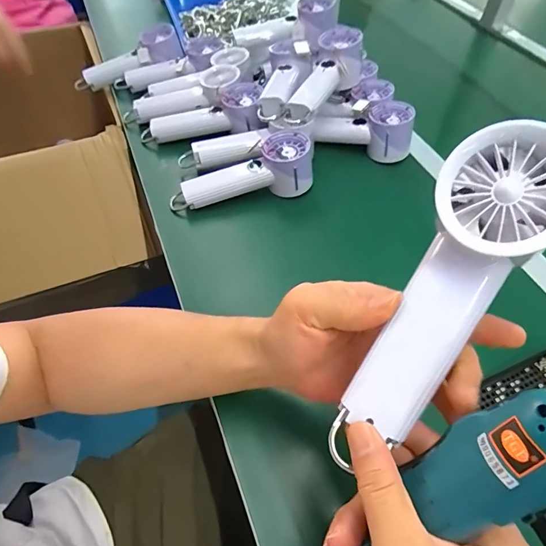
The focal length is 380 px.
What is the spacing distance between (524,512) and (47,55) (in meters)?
1.18

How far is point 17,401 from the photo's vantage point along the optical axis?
335 millimetres

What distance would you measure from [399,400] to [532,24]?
5.088 ft

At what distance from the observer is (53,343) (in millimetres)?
338

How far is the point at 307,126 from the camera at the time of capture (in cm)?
53.9

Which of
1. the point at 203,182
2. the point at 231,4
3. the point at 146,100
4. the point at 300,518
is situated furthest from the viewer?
the point at 231,4

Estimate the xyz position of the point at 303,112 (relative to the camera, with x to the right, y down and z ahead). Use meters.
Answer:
(0.042, -0.215, 0.539)

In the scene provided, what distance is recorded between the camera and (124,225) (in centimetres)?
68.1

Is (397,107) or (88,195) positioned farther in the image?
(88,195)

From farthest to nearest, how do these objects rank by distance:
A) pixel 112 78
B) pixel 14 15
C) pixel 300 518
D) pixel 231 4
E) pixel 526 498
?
pixel 14 15
pixel 231 4
pixel 112 78
pixel 300 518
pixel 526 498

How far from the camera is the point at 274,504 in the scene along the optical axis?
33.9 centimetres

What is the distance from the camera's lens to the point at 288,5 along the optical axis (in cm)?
86.5

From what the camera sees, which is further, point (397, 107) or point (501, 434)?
point (397, 107)

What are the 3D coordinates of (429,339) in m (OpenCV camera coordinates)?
(0.083, 0.035, 0.198)

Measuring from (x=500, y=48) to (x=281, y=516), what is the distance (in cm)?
102.2

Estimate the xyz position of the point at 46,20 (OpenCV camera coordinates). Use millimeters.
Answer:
(-598, -662, 1100)

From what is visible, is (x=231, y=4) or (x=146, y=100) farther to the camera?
(x=231, y=4)

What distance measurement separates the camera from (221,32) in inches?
30.86

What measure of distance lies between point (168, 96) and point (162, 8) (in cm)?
52.1

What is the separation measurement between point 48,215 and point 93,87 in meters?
0.26

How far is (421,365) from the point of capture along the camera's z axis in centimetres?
19.9

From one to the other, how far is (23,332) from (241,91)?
1.480 ft

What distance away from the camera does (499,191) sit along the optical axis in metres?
0.18
